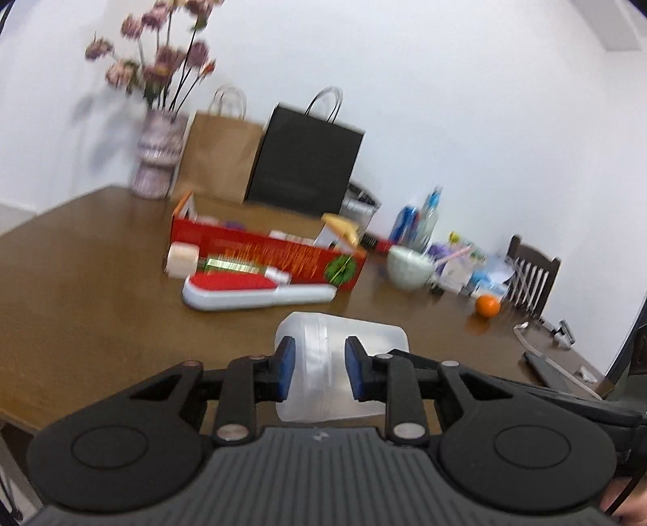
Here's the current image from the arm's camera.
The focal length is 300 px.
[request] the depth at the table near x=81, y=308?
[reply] 246 millimetres
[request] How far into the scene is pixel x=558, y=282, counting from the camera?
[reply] 1275 millimetres
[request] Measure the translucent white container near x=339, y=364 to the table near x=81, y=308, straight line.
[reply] 286 millimetres
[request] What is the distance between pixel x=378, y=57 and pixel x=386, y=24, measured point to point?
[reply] 140 millimetres
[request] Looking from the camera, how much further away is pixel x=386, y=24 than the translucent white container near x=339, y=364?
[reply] 583 millimetres
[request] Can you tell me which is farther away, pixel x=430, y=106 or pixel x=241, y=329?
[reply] pixel x=430, y=106
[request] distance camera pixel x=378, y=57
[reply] 772 millimetres
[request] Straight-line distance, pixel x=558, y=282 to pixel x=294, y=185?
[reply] 1471 millimetres
